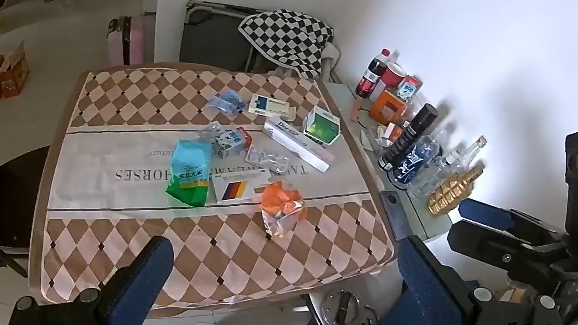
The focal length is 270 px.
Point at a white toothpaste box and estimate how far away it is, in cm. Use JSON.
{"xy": [284, 134], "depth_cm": 74.1}
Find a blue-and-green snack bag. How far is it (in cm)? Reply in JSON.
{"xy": [189, 181], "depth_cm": 55.2}
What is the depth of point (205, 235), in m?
0.531
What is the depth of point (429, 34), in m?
0.829
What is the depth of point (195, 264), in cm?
48.6
